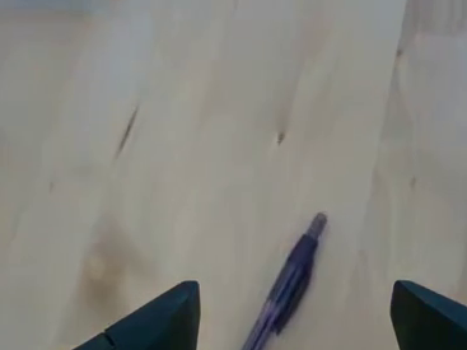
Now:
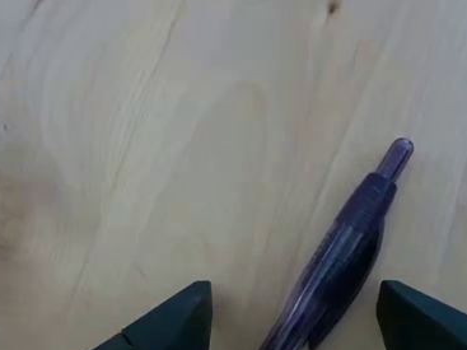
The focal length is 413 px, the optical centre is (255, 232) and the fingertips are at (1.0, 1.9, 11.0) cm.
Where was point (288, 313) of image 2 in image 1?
[263, 313]
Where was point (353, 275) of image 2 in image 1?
[296, 292]
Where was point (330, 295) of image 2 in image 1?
[285, 303]
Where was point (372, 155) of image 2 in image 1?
[304, 224]
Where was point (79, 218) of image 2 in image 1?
[148, 269]
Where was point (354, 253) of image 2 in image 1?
[296, 280]
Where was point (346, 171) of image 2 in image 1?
[291, 234]
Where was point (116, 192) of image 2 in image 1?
[168, 254]
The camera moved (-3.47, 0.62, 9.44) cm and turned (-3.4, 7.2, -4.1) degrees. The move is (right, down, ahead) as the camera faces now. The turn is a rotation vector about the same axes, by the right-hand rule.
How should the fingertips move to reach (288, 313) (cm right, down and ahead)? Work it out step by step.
In image 1: (263, 313)
Lens distortion: small
Without the rotation = (263, 313) rotated by (3.4, -7.2, 4.1) degrees = (206, 287)
Disparity in x = 206 − 288 = -82 px
Pixels from centre = 206 − 255 = -49 px
Depth = (focal length × move right − pixels from centre × move ahead) ÷ disparity = (413 × (-3.47) − (-49) × 9.44) ÷ (-82) = (-1433.11 − (-462.56)) ÷ (-82) = -970.55 ÷ (-82) = 11.8 cm
Right of the camera = (x − centre x) × depth ÷ focal length = (288 − 255) × 11.8 ÷ 413 = 0.9 cm
Down from the camera = (y − centre y) × depth ÷ focal length = (313 − 232) × 11.8 ÷ 413 = 2.3 cm
Offset = (right, down, depth) − fingertips = (0.9, 2.3, 11.8) − (1.0, 1.9, 11.0) = (-0.1, 0.4, 0.8) cm
Between the fingers? maybe
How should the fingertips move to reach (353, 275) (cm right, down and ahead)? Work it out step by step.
In image 1: (296, 292)
Lens distortion: small
Without the rotation = (296, 292) rotated by (3.4, -7.2, 4.1) degrees = (240, 268)
Disparity in x = 240 − 353 = -113 px
Pixels from centre = 240 − 255 = -15 px
Depth = (focal length × move right − pixels from centre × move ahead) ÷ disparity = (413 × (-3.47) − (-15) × 9.44) ÷ (-113) = (-1433.11 − (-141.6)) ÷ (-113) = -1291.51 ÷ (-113) = 11.4 cm
Right of the camera = (x − centre x) × depth ÷ focal length = (353 − 255) × 11.4 ÷ 413 = 2.7 cm
Down from the camera = (y − centre y) × depth ÷ focal length = (275 − 232) × 11.4 ÷ 413 = 1.2 cm
Offset = (right, down, depth) − fingertips = (2.7, 1.2, 11.4) − (1.0, 1.9, 11.0) = (1.7, -0.7, 0.4) cm
Between the fingers? maybe
